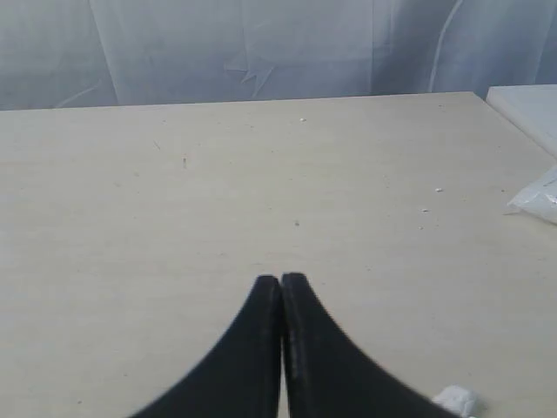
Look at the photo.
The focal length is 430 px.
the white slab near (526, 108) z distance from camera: 61.7 centimetres
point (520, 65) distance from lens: 80.3 centimetres
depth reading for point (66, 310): 33.6 centimetres
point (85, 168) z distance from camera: 51.1 centimetres
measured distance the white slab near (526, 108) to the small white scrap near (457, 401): 49.6 centimetres
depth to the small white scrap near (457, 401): 26.4 centimetres
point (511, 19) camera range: 76.0 centimetres
